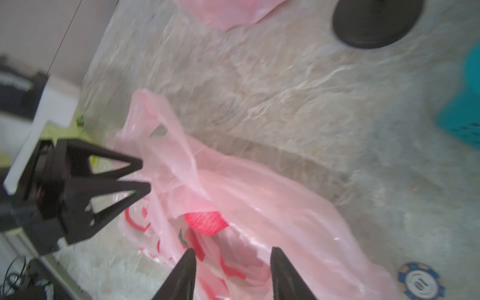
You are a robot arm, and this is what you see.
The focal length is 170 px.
- The gripper should point straight at the pink bag seen at (235, 16). How far must it move in each in-plane direction? (Unit: cm) Digits only. Count right and up as positive.
= [0.1, 17.4]
- How far to go forward till I'm level with the pink bag seen at (235, 16)? (Unit: cm) Digits only.
= 36.6
